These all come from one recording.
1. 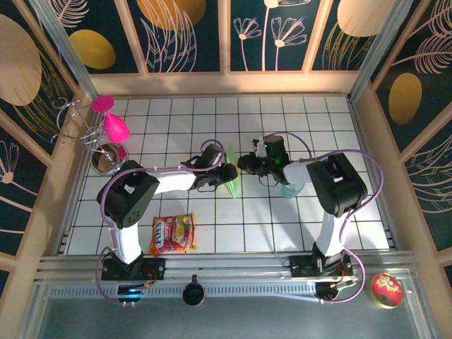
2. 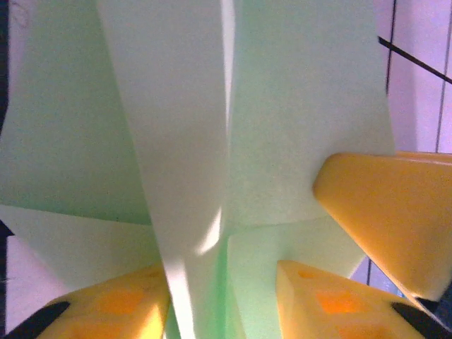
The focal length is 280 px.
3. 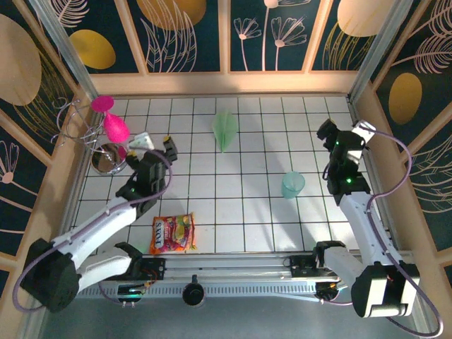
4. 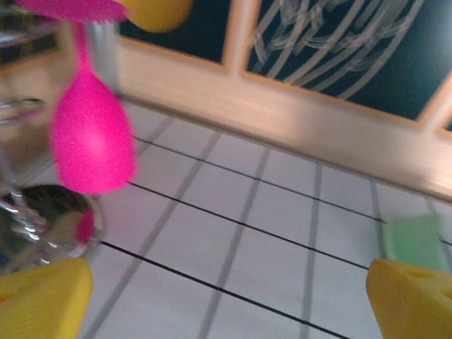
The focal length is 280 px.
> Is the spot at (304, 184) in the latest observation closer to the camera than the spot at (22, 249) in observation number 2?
nope
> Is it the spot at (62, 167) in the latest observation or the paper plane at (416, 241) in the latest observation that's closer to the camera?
the spot at (62, 167) in the latest observation
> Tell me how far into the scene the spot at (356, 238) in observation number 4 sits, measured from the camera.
about 0.401 m
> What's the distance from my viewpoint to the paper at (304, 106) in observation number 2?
about 0.089 m
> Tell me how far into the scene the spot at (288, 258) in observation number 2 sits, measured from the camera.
about 0.095 m
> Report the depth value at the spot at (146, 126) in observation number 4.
about 0.525 m
